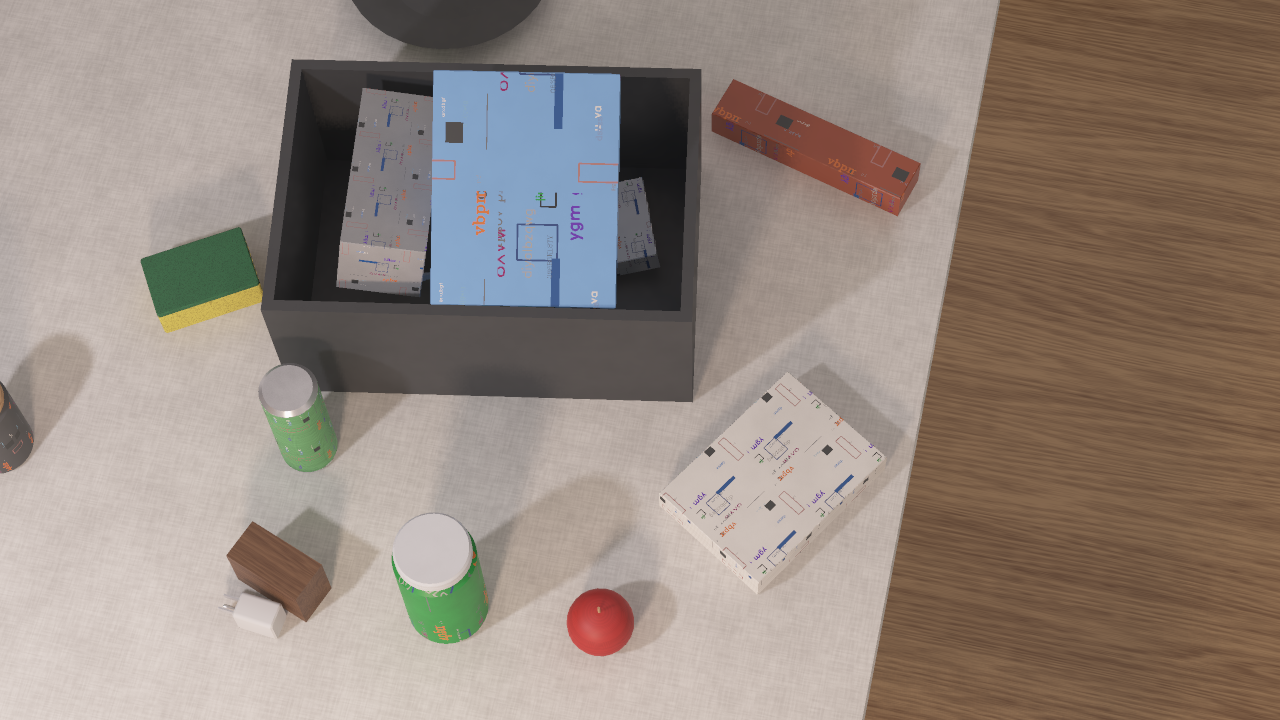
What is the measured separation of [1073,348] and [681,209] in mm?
785

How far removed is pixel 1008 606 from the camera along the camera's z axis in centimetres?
277.9

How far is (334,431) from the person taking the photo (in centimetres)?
221.0

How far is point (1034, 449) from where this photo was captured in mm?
2863

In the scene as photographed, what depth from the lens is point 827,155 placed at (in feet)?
7.57

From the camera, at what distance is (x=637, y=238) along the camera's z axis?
2261 millimetres

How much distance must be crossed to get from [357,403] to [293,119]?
0.897 ft

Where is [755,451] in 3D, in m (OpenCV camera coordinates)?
(0.106, 0.084, 2.179)

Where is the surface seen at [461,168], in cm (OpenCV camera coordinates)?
(-15.6, -16.8, 208.5)

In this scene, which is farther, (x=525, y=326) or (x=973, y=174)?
(x=973, y=174)

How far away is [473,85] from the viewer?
6.817 ft

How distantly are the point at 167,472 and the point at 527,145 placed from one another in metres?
0.47

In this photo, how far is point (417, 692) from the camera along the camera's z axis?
6.961 ft

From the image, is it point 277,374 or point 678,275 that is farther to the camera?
point 678,275

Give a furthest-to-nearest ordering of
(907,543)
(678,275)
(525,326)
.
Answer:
(907,543), (678,275), (525,326)

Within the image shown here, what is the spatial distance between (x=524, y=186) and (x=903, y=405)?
424 millimetres

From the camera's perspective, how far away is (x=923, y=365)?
224.7 centimetres
